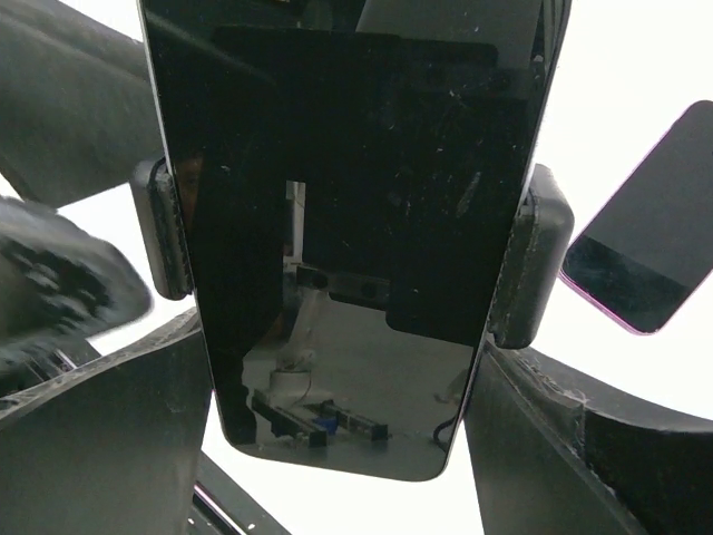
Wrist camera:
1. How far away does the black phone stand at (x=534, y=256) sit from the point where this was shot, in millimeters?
Around 96 mm
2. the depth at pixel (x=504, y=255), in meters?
Around 0.098 m
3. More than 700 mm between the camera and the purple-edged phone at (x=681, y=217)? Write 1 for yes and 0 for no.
0
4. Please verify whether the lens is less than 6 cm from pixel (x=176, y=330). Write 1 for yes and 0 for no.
0
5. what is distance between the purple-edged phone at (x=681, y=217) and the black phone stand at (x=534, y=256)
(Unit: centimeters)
Around 25.9 cm
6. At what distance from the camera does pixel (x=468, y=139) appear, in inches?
Around 3.4 in
